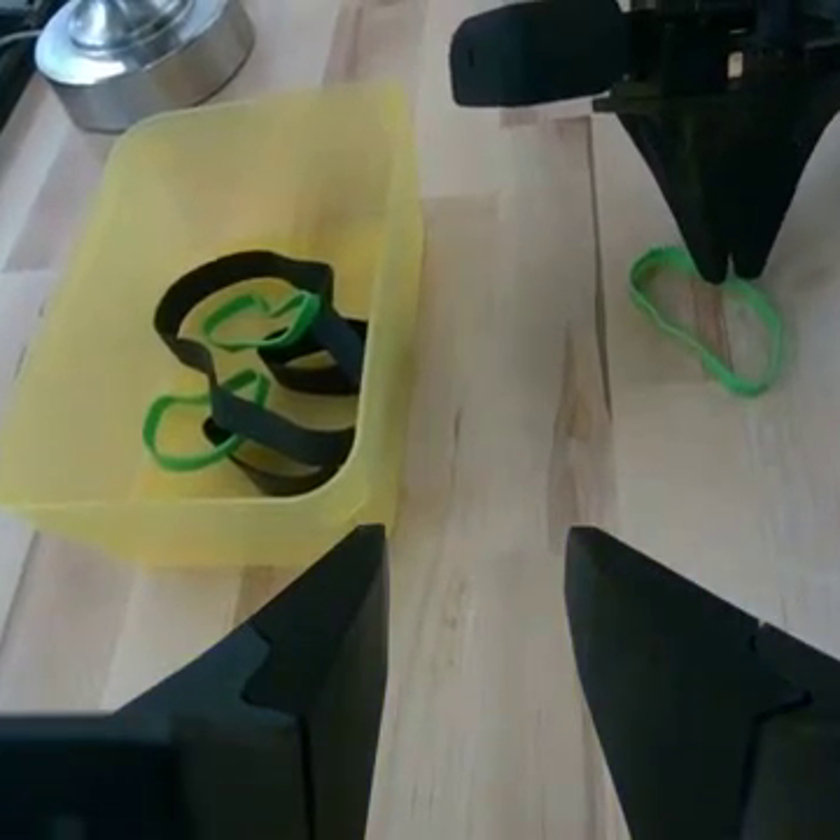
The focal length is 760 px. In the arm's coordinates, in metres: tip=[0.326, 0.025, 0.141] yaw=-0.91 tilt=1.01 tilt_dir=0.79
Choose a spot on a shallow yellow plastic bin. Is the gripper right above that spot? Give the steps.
Shallow yellow plastic bin: at (276, 173)
Where the gripper would land: (547, 773)
Error right in the image ~ -0.089 m
Error up in the image ~ 0.242 m
Image right, in the arm's axes = (cos(yaw), sin(yaw)) = (cos(-0.91), sin(-0.91)) = (0.614, -0.790)
Image up, in the arm's axes = (-sin(yaw), cos(yaw)) = (0.790, 0.614)
Move = error right * image right + error up * image up = -0.089 * (0.614, -0.790) + 0.242 * (0.790, 0.614) = (0.137, 0.219) m
Goal = tip + move = (0.326, 0.025) + (0.137, 0.219) = (0.463, 0.244) m
Length of the move = sqrt(0.137**2 + 0.219**2) = 0.258 m
Lined up (within 0.02 m)? 0.258 >= 0.02, so no
